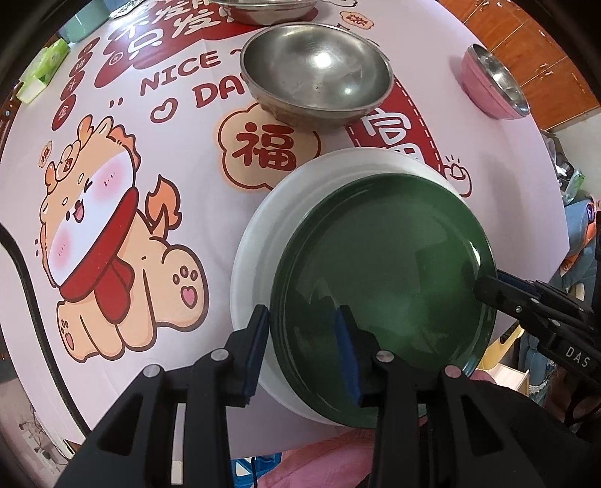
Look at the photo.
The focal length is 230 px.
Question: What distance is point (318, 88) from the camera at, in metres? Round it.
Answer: 0.14 metres or so.

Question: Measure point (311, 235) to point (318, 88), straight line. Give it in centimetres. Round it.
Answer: Looks like 11 centimetres.

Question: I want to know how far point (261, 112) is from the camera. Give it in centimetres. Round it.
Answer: Roughly 17 centimetres.

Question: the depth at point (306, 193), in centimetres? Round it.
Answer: Maybe 15 centimetres.

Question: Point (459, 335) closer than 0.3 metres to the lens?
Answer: Yes

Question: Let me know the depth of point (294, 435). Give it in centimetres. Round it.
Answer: Looks like 16 centimetres.

